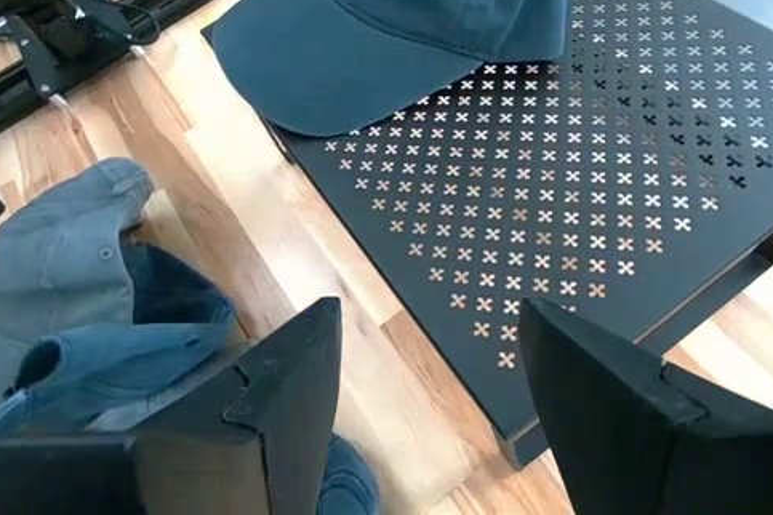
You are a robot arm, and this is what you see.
**Question:** A hand reaching in from which edge of the photo is more likely to knock the stand seen at x=620, y=149, left or right?
**Answer:** right

**Question:** Would the stand seen at x=620, y=149 have to move leftward in the picture to reach its centre?
**Answer:** yes

